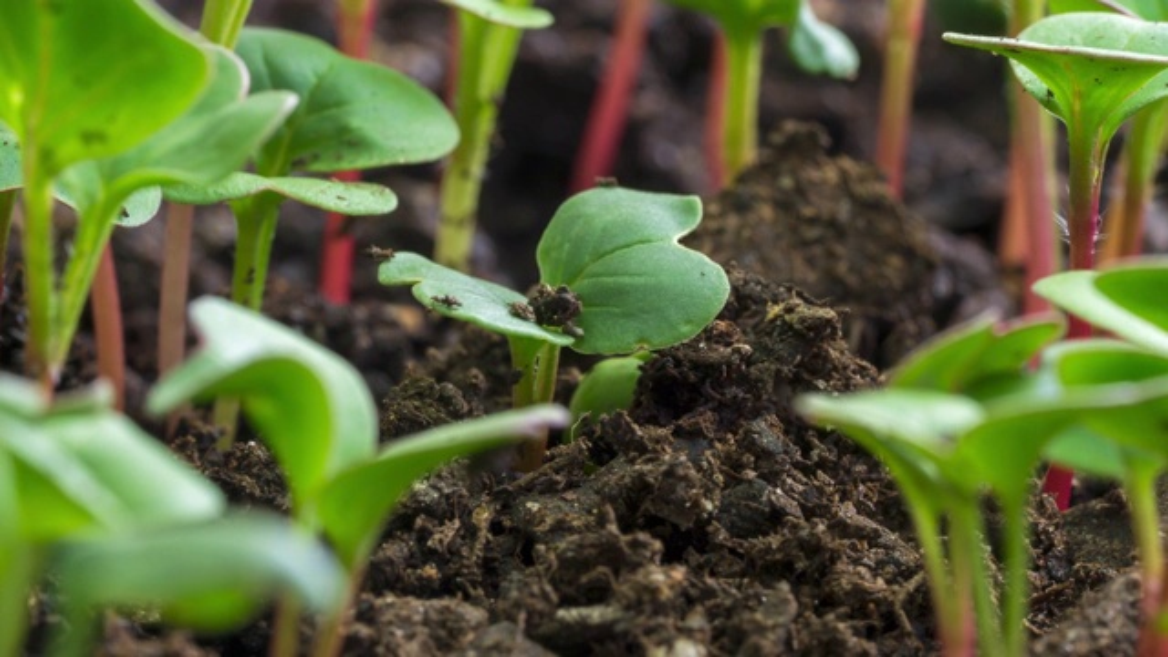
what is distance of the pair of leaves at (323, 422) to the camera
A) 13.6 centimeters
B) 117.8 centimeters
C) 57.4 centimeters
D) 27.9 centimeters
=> A
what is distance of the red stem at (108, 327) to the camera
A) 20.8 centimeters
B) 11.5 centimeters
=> A
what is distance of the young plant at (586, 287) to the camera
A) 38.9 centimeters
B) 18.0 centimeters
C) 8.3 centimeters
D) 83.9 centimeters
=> B
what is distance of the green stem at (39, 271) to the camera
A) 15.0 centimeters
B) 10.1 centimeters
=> A
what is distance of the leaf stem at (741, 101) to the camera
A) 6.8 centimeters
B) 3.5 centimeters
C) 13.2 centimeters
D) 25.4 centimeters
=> D
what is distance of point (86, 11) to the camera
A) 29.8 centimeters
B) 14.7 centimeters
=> B
